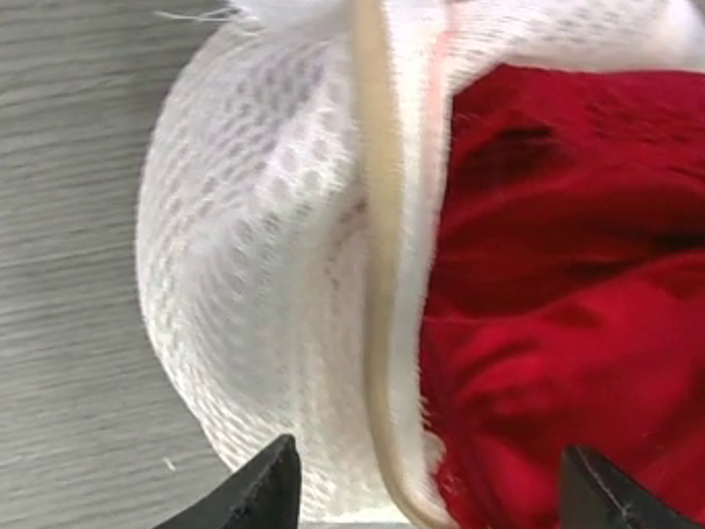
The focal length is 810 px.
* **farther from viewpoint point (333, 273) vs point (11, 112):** Point (11, 112)
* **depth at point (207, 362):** 159 mm
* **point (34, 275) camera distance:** 222 mm
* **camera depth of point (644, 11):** 155 mm
